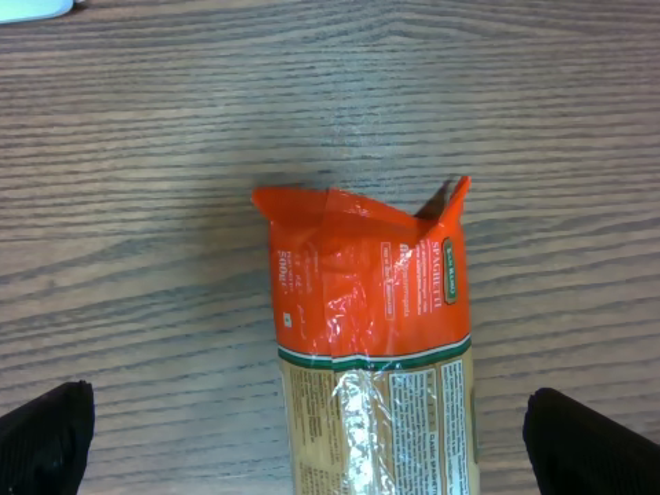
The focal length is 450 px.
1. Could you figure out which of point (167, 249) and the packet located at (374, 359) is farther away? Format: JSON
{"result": "point (167, 249)"}
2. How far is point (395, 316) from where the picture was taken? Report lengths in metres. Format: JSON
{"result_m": 0.166}
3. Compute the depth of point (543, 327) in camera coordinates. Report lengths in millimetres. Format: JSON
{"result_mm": 214}
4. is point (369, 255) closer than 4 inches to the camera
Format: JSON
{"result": false}
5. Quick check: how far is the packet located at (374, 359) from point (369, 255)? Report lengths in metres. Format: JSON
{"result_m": 0.039}
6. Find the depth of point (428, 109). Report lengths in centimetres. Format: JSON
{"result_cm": 19.7}
